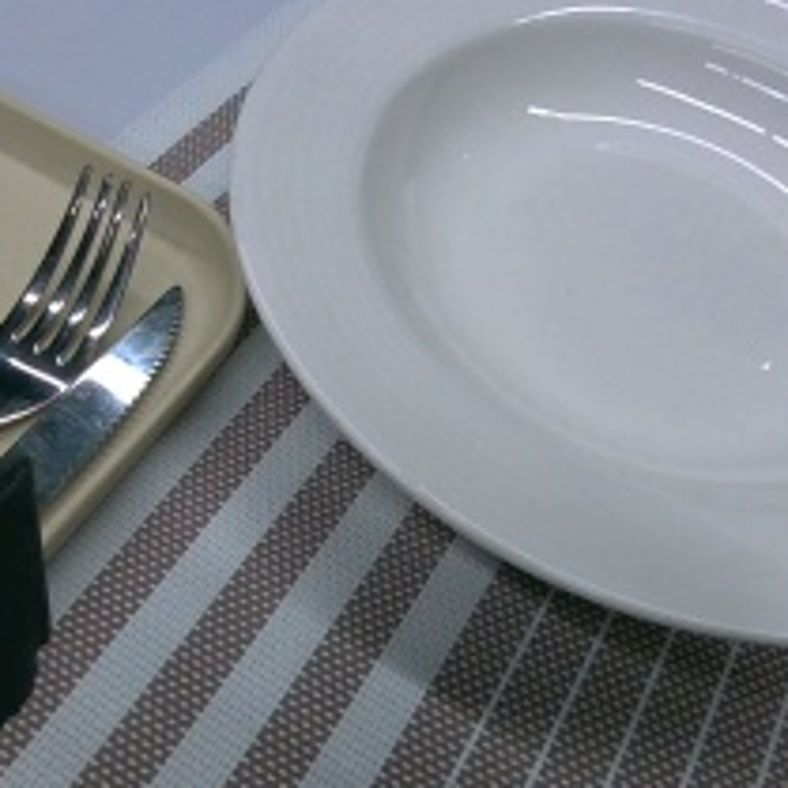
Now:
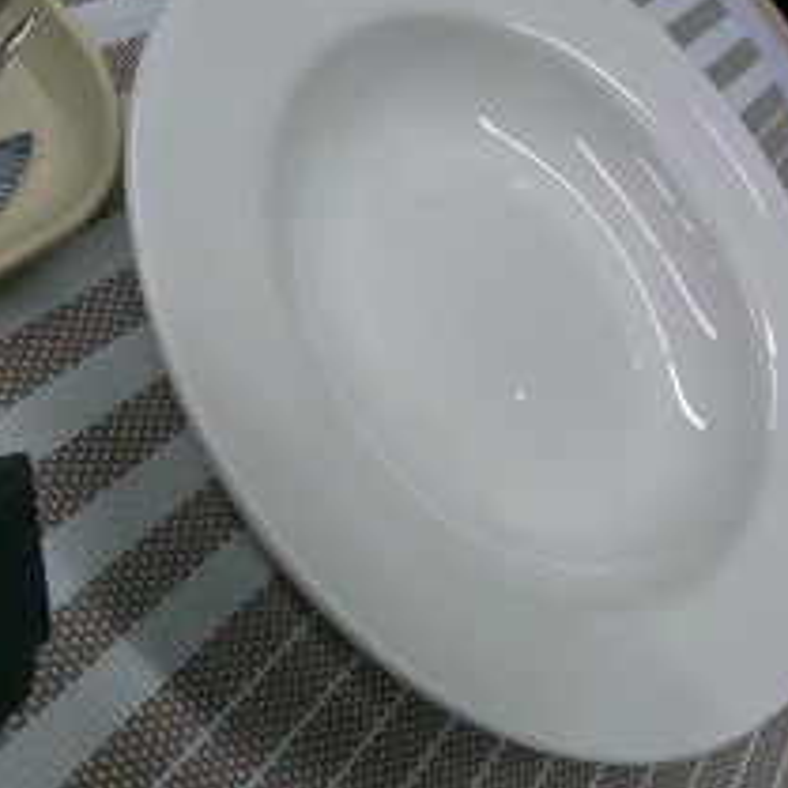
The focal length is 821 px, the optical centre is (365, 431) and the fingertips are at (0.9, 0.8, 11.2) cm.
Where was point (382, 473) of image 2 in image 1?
[557, 442]
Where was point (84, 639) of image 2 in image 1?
[345, 669]
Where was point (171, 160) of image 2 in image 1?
[275, 248]
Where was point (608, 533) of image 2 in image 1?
out of view
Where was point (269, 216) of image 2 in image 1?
[374, 265]
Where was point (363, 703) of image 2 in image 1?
[627, 665]
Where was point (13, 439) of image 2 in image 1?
[238, 523]
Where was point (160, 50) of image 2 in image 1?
[242, 174]
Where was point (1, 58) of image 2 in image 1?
[136, 236]
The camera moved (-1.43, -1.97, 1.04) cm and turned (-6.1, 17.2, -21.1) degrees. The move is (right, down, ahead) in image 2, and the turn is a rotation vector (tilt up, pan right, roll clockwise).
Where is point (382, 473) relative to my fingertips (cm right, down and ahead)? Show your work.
Same point in image 1: (557, 442)
Lens distortion: small
Without the rotation = (557, 442) rotated by (6.1, -17.2, 21.1) degrees = (312, 379)
Parallax in y = 379 - 473 = -94 px
Pixels from centre = 379 - 431 = -52 px
Depth = (focal length * move down - pixels from centre * move ahead) / parallax = (821 * (-1.97) - (-52) * 1.04) / (-94) = (-1617.37 - (-54.08)) / (-94) = -1563.29 / (-94) = 16.6 cm
Right of the camera = (x - centre x) * depth / focal length = (382 - 365) * 16.6 / 821 = 0.3 cm
Down from the camera = (y - centre y) * depth / focal length = (473 - 431) * 16.6 / 821 = 0.8 cm
From the fingertips = (right, down, depth) - fingertips = (0.3, 0.8, 16.6) - (0.9, 0.8, 11.2) = (-0.6, 0.0, 5.4) cm
Between the fingers? no
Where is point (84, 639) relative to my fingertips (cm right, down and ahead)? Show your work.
Same point in image 1: (345, 669)
Lens distortion: small
Without the rotation = (345, 669) rotated by (6.1, -17.2, 21.1) degrees = (23, 520)
Parallax in y = 520 - 639 = -119 px
Pixels from centre = 520 - 431 = 89 px
Depth = (focal length * move down - pixels from centre * move ahead) / parallax = (821 * (-1.97) - 89 * 1.04) / (-119) = (-1617.37 - 92.56) / (-119) = -1709.93 / (-119) = 14.4 cm
Right of the camera = (x - centre x) * depth / focal length = (84 - 365) * 14.4 / 821 = -4.9 cm
Down from the camera = (y - centre y) * depth / focal length = (639 - 431) * 14.4 / 821 = 3.6 cm
From the fingertips = (right, down, depth) - fingertips = (-4.9, 3.6, 14.4) - (0.9, 0.8, 11.2) = (-5.8, 2.8, 3.2) cm
Between the fingers? no
